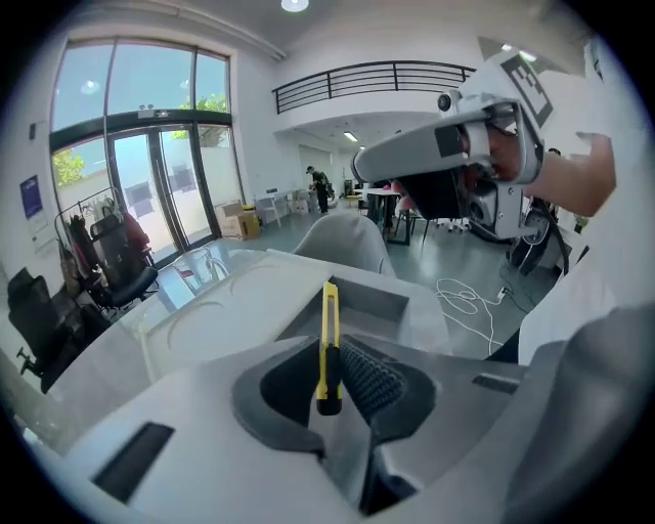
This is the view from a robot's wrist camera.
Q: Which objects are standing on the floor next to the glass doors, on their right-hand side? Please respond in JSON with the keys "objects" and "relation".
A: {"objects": "cardboard boxes", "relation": "on the floor next to the glass doors"}
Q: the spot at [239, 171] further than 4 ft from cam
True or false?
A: true
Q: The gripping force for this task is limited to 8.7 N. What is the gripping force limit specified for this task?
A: The gripping force limit is 8.7 N.
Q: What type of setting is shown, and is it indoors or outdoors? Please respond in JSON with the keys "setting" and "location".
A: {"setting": "large open room with white walls and office chairs", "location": "indoors"}
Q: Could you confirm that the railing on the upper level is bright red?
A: No, the railing is black.
